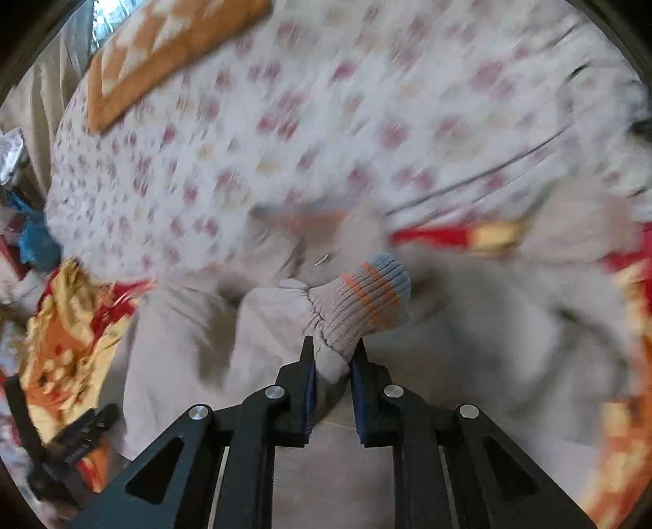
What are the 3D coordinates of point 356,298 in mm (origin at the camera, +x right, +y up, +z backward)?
(11, -8, -104)

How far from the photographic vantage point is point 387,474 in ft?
0.382

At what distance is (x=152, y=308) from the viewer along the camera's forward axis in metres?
0.261

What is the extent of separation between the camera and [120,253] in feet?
1.163

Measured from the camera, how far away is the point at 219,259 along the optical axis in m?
0.315

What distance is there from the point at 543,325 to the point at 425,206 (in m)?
0.169

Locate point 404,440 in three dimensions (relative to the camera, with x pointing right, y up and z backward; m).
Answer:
(0.020, -0.044, -0.055)

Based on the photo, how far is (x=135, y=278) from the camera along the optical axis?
37.4 cm

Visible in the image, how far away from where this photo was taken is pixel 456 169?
21.7cm

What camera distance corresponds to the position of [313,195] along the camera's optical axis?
9.99 inches

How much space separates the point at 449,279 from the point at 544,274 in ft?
0.281

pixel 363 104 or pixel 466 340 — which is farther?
pixel 363 104

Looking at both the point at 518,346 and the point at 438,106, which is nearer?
the point at 518,346

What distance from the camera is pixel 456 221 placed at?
0.245 m

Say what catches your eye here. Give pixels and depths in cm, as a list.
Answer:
- ribbed cuff [367, 296]: 10.3 cm
- beige jacket [468, 325]: 14.3 cm

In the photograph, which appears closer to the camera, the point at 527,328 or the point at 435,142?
the point at 527,328

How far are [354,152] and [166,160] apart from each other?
268mm

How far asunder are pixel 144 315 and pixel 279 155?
261 millimetres
